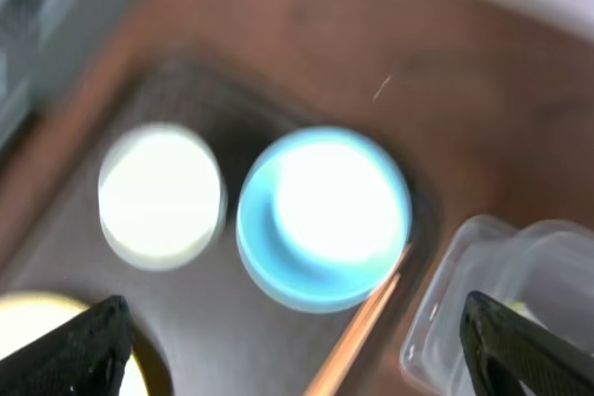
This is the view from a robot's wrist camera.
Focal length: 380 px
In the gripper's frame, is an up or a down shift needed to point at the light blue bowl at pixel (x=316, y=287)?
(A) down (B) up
A
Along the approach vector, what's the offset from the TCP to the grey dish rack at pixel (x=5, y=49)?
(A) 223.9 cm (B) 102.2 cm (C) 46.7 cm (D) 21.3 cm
D
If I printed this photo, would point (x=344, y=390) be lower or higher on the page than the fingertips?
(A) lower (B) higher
A
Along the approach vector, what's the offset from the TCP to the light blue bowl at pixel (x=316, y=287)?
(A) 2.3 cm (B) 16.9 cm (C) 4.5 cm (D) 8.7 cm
B
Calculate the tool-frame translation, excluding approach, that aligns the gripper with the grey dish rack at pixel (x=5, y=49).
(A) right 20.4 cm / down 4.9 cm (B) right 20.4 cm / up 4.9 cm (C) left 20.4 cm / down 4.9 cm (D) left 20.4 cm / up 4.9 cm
D
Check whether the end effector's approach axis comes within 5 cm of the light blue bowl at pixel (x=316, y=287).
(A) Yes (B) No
B
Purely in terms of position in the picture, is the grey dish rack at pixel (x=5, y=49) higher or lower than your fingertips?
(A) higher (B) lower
A
